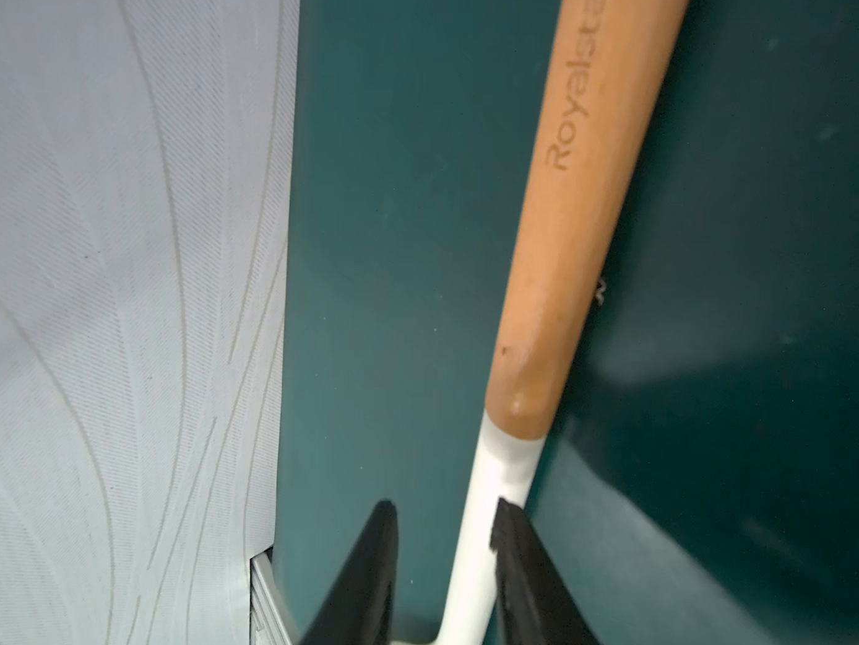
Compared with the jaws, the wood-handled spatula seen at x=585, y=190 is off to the right.
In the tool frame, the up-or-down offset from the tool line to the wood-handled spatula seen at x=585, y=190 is 6.9 cm up.
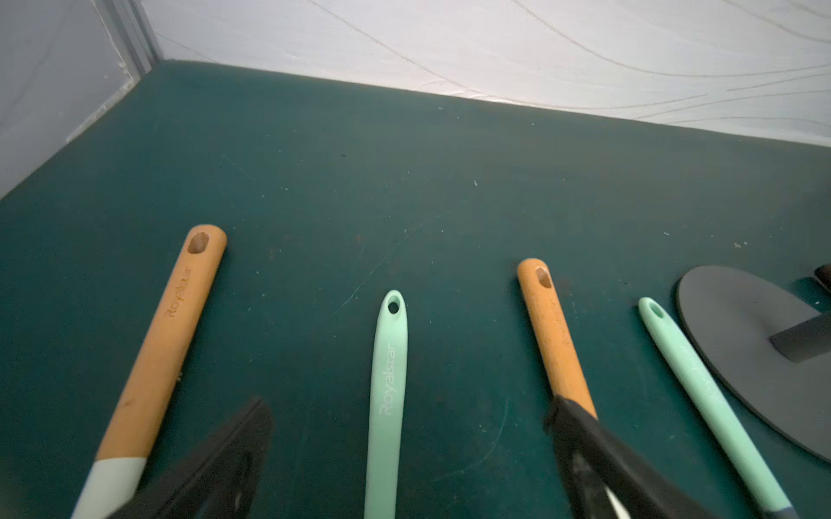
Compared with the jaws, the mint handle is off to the left.
